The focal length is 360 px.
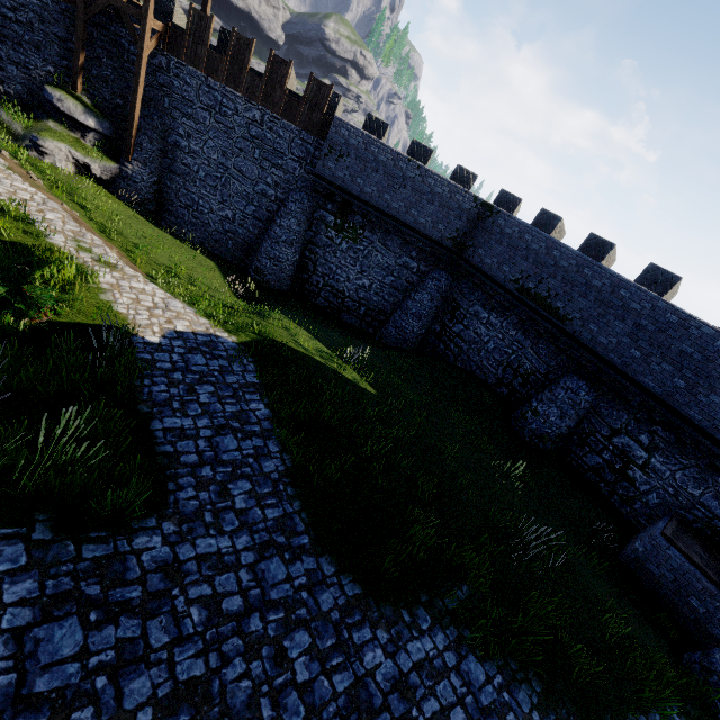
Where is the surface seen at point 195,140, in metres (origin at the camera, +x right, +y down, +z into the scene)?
(-8.43, -11.25, 18.42)

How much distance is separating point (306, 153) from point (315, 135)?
36.0 inches

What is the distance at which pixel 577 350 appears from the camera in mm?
13938

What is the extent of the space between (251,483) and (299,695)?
3392mm

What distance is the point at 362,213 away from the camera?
1850 cm

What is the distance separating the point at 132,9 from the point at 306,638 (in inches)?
925

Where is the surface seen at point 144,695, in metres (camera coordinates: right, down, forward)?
(-2.43, 3.78, 4.05)

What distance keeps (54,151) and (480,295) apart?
21114 millimetres

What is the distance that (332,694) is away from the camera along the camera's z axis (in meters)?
5.02

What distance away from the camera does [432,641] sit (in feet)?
20.7

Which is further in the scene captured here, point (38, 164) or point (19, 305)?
point (38, 164)

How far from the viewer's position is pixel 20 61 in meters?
16.8

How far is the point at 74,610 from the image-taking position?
424 centimetres

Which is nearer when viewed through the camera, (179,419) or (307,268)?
(179,419)

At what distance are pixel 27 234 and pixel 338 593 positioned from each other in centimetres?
1239

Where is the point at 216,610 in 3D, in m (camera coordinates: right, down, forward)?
(-2.05, 3.57, 5.14)

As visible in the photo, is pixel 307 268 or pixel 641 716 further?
pixel 307 268

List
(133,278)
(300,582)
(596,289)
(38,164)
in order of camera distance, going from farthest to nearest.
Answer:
(38,164) → (596,289) → (133,278) → (300,582)

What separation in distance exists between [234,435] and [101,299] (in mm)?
5398

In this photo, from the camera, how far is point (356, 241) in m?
19.2

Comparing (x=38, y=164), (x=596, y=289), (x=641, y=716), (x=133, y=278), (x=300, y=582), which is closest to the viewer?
(x=300, y=582)

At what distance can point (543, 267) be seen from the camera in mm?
14875

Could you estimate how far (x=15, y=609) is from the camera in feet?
12.9
